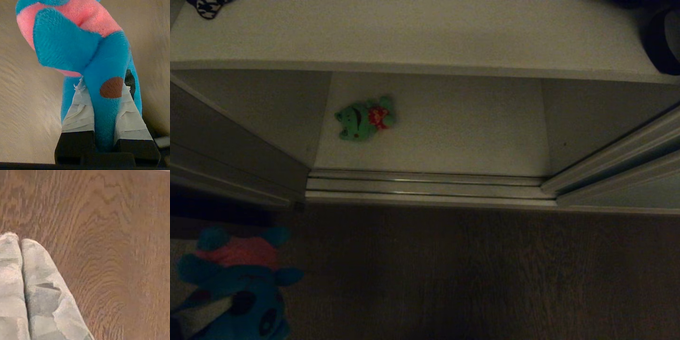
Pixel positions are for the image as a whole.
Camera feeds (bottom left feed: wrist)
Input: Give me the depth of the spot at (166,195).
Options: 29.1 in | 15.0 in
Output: 29.1 in
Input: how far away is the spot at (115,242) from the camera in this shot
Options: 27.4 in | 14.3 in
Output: 27.4 in
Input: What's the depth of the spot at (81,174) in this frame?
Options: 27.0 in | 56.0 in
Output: 27.0 in
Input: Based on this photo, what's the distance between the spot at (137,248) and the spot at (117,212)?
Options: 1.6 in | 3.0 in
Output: 3.0 in
